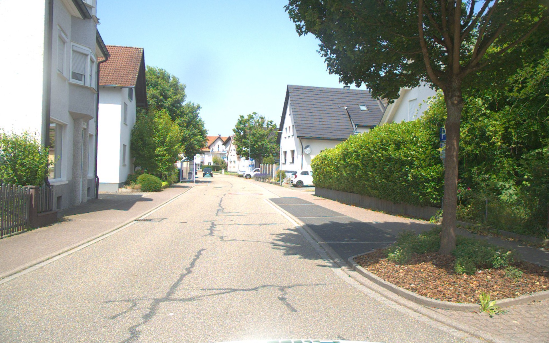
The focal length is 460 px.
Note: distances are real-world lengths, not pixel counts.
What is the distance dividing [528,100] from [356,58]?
23.0 ft

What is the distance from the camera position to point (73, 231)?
11227mm

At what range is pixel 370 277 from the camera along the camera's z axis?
6551mm

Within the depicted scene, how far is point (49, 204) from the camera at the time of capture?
1212 cm

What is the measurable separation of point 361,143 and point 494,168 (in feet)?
22.4

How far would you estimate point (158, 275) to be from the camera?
6922 millimetres

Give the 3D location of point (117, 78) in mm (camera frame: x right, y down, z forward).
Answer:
(-10536, -5609, 30040)

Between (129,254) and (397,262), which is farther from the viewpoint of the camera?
(129,254)

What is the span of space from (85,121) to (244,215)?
7.05 m

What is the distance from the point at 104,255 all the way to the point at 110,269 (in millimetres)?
1437

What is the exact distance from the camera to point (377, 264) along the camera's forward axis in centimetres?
718

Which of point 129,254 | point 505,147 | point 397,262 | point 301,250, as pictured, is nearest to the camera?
point 397,262

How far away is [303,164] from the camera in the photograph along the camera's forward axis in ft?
144

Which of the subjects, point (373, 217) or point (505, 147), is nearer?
point (505, 147)

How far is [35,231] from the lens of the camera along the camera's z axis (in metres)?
10.9

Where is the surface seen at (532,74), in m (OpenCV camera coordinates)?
(6.25, -2.21, 11.41)

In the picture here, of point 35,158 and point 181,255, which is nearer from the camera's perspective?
point 181,255

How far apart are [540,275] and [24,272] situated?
761 centimetres

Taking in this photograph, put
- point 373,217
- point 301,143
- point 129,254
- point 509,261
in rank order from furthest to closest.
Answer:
point 301,143 > point 373,217 > point 129,254 > point 509,261

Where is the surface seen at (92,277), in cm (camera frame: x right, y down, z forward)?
(-271, 151, 669)

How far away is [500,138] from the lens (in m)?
11.8

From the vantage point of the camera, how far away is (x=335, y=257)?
832 centimetres

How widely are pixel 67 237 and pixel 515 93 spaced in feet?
37.4
